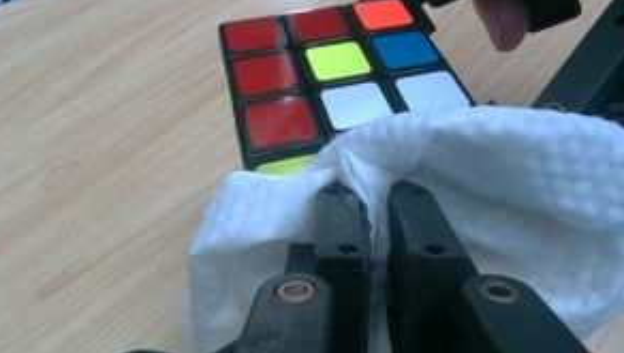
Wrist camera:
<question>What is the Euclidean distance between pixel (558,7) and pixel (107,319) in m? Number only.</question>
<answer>0.194</answer>
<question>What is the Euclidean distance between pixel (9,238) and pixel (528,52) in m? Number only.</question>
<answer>0.284</answer>
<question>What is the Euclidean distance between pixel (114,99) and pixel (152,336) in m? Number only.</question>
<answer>0.151</answer>
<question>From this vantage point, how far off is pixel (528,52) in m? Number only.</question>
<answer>0.267</answer>
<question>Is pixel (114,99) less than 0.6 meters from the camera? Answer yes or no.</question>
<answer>Yes.</answer>
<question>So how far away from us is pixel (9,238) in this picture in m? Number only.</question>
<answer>0.210</answer>
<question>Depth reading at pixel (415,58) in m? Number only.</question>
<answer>0.121</answer>
